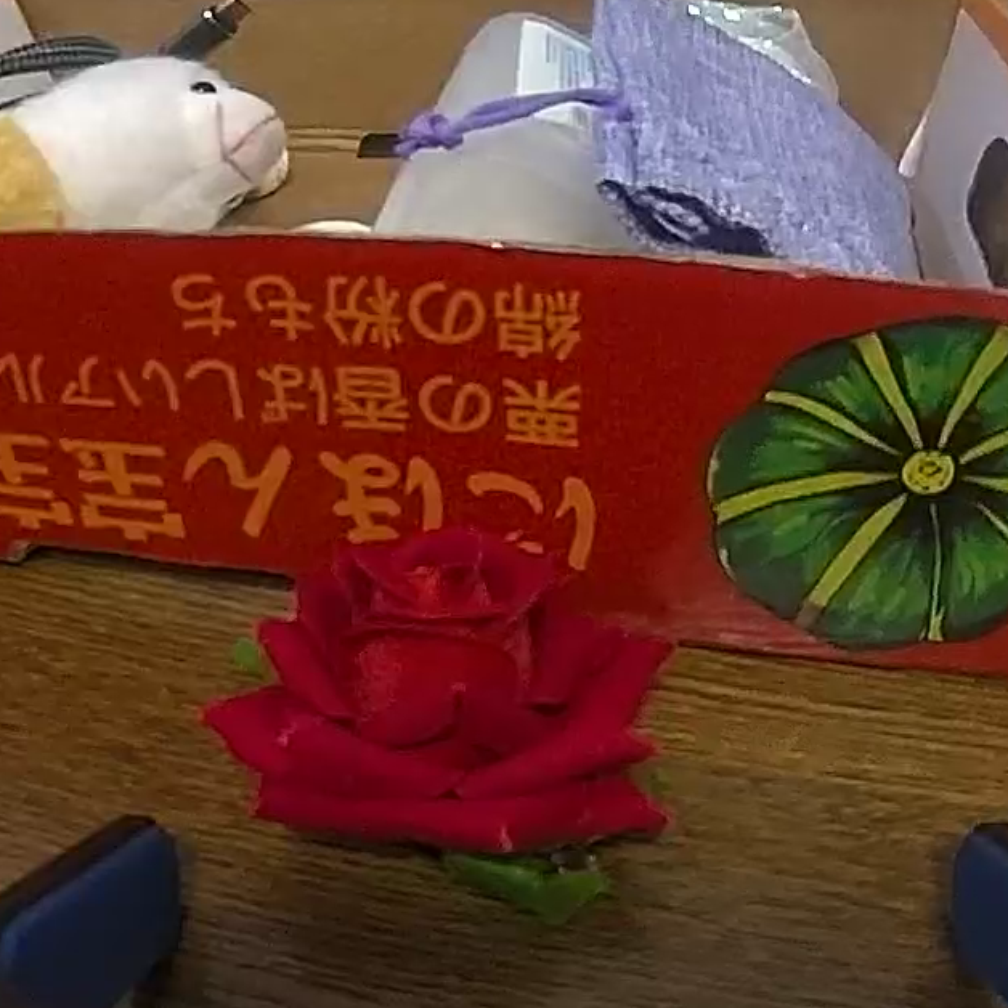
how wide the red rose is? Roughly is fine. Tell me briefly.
I'd estimate 5 cm.
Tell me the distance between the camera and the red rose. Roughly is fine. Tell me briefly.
Somewhere near 14 cm.
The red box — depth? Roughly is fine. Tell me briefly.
The camera is 18 cm from the red box.
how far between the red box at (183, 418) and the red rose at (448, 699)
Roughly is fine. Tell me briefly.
That's roughly 7 cm.
